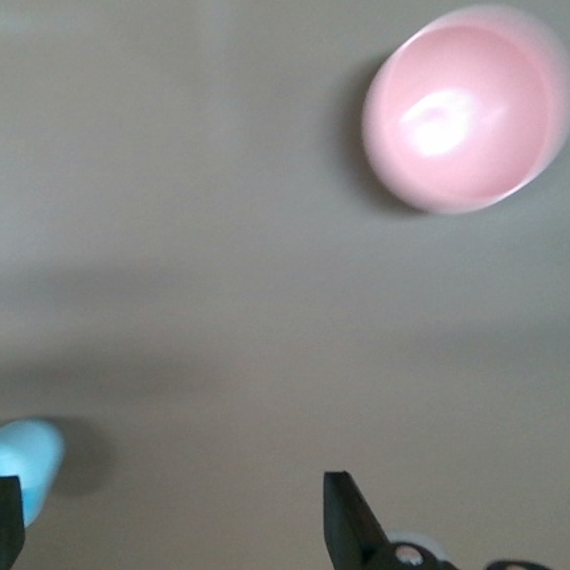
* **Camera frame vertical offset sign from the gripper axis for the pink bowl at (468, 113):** up
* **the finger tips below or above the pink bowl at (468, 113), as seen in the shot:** below
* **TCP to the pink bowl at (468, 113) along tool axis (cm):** 26
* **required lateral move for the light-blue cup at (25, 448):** left
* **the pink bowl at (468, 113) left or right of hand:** right
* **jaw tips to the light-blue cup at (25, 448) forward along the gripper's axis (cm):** 23
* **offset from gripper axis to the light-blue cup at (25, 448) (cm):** left by 13; down by 9
